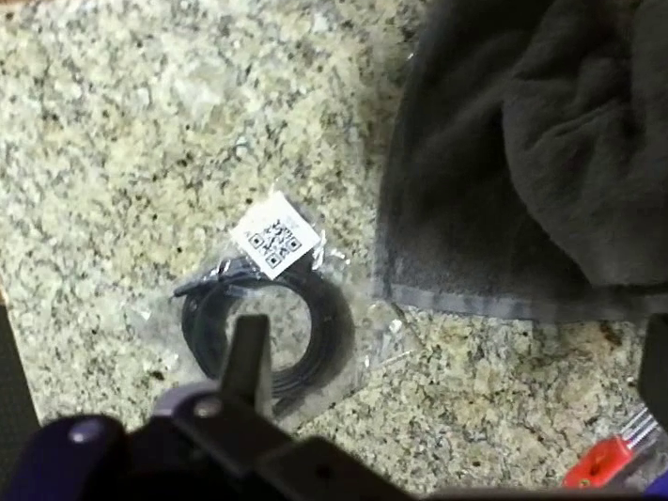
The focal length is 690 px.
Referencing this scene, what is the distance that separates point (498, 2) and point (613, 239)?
7.04 inches

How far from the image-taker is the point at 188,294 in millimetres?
567

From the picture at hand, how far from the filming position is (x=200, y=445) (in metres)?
0.105

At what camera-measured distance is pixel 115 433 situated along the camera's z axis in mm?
106

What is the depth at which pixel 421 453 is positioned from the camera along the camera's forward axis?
592 millimetres

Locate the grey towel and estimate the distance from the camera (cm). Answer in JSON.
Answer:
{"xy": [573, 144], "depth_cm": 41.8}

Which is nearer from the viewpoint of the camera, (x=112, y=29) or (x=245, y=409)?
(x=245, y=409)

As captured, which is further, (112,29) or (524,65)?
(112,29)

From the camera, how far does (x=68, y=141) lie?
1.840 feet

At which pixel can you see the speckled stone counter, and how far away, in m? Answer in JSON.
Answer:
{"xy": [122, 153], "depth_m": 0.556}

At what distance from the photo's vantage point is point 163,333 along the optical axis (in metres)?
0.591

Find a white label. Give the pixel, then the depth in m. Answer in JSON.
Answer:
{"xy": [274, 237], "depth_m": 0.538}

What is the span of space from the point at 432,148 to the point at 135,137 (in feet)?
0.769

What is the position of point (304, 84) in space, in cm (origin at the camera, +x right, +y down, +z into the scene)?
(-2.2, -12.4, 52.1)

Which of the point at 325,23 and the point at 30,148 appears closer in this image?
the point at 325,23

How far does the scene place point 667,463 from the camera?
0.519 meters

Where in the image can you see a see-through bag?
(380, 361)

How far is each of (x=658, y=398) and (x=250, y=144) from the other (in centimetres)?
42.4

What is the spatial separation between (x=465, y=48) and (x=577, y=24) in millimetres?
76

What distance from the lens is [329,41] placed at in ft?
1.675

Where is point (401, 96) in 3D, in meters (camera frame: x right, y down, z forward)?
(0.050, -0.114, 0.513)
